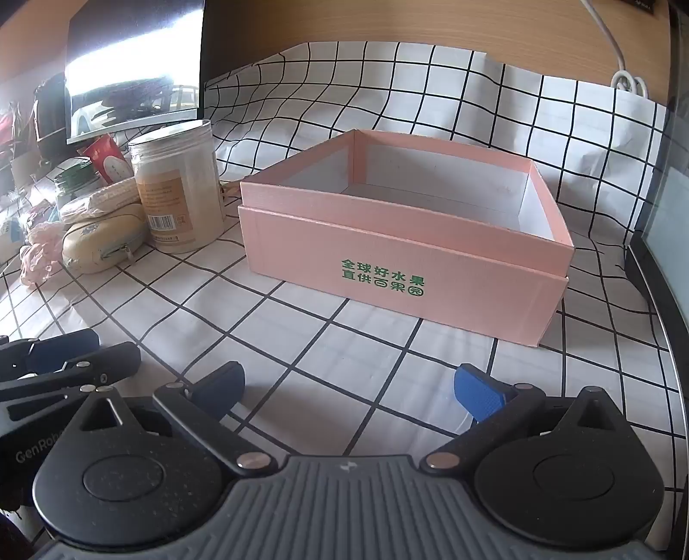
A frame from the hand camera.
> How far away from the viewer does the surface at column 313, row 509 sit?
4.4 cm.
> For this image, determine the depth of the surface at column 161, row 374.
16.2 cm.
> Please tell me the depth of the surface at column 271, row 198 as seen from the camera.
18.6 cm.
> The pink box near column 405, row 241 — depth?
16.8 cm.
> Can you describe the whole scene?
A black gripper with blue pads on its fingers reaches toward a table covered in a white cloth with black grid lines. An open pink box with green Chinese writing sits in the middle, and jars and other items are crowded together on the left. A wooden panel is visible behind the table.
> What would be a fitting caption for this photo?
A robot gripper faces an open pink box on a table covered with a white and black grid cloth.
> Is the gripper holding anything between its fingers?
No, nothing.
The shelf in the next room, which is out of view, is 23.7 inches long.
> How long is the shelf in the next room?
23.7 inches
